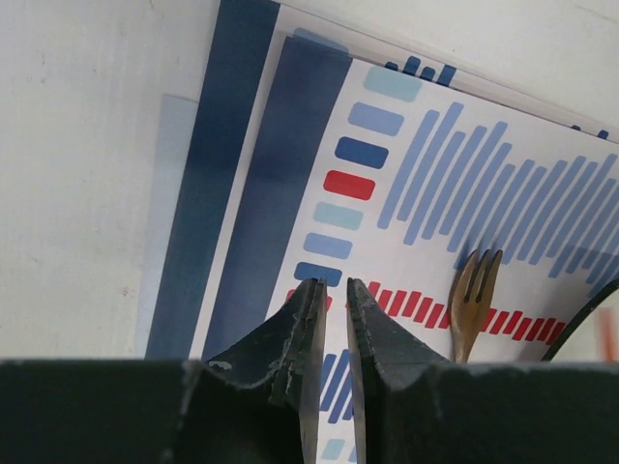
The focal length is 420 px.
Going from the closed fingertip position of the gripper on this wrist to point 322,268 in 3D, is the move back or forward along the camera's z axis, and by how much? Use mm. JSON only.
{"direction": "forward", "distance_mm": 65}

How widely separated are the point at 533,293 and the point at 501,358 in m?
0.047

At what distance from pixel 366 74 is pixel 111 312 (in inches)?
6.53

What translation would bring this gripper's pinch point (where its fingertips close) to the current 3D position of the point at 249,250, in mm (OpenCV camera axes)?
(-38, -11, 58)

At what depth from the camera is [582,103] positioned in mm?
191

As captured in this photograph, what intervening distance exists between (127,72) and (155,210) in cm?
5.8

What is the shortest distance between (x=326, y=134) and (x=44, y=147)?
118 millimetres

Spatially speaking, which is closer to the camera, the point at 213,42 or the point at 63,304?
the point at 213,42

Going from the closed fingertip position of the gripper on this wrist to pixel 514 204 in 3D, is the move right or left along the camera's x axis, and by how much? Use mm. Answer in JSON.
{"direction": "right", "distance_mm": 95}

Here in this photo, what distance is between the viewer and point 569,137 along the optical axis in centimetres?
19.1

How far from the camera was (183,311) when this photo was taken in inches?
8.55

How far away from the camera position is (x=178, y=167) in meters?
0.188

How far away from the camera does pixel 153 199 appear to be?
0.634 ft

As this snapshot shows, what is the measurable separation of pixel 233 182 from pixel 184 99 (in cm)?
4.0

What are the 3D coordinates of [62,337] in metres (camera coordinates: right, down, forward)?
(-0.123, 0.053, 0.218)

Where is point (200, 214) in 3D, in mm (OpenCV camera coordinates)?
(-50, -8, 197)

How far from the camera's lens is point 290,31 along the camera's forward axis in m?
0.169

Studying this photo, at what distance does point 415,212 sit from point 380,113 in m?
0.052

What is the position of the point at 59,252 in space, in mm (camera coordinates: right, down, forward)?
(-114, 10, 200)

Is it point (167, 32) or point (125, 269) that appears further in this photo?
point (125, 269)

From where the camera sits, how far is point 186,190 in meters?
0.193

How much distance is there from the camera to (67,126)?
17.9 centimetres

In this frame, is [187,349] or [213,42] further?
[187,349]

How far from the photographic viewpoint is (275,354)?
8.1cm

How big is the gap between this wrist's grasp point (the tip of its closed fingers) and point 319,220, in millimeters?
60
